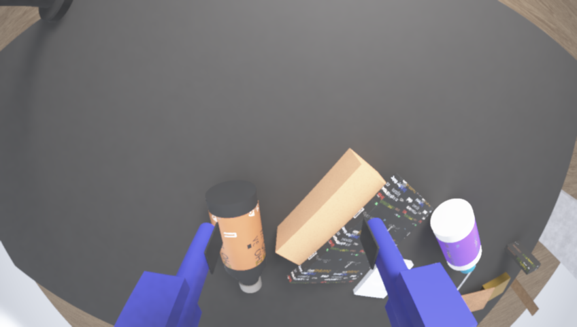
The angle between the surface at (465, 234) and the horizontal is 1 degree.
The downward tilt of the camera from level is 69 degrees.
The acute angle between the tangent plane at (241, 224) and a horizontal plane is 27 degrees.
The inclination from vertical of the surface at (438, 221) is 0 degrees.
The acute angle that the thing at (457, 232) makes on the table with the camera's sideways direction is 51 degrees.
